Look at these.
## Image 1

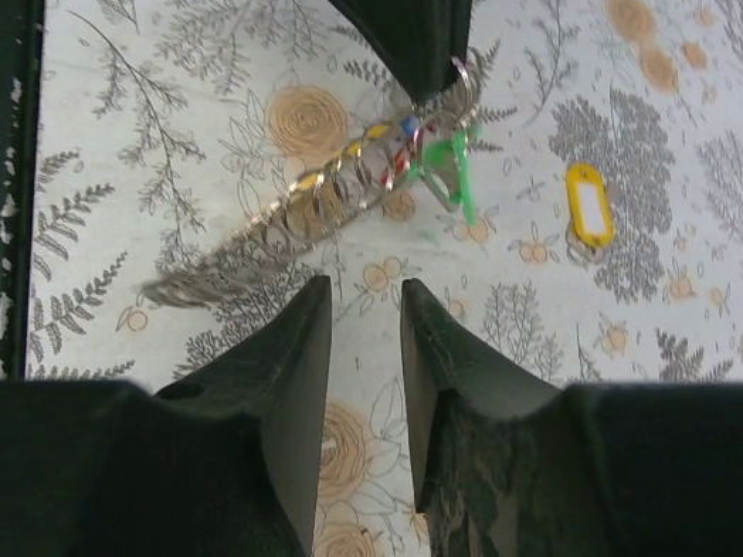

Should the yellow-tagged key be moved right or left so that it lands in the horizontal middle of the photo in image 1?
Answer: Left.
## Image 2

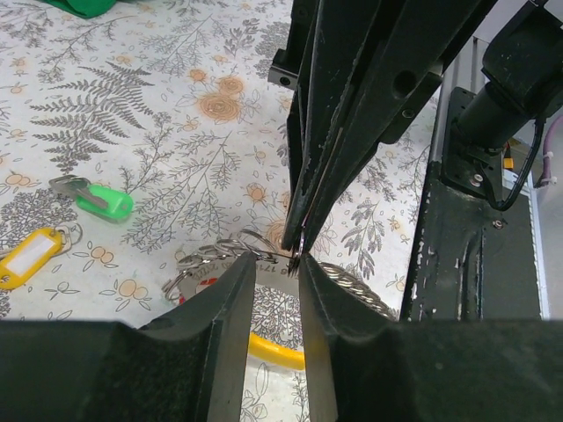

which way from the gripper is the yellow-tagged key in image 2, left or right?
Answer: Left.
